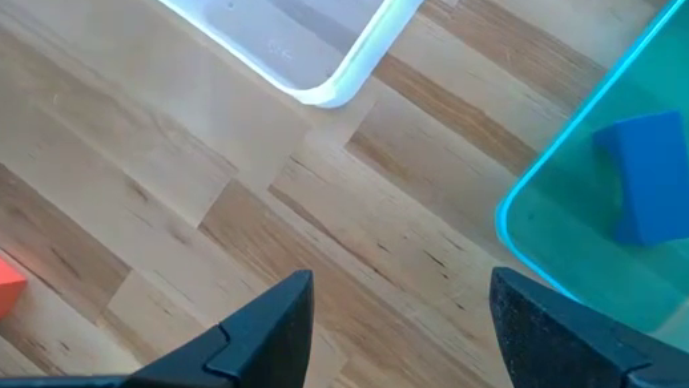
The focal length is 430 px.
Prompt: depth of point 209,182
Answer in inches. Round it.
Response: 10 in

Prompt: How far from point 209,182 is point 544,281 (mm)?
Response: 203 mm

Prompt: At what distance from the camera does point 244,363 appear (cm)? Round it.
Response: 6 cm

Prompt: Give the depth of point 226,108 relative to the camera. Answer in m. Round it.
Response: 0.27 m

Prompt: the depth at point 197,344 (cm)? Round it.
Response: 7 cm

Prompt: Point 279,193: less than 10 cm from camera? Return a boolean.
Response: False

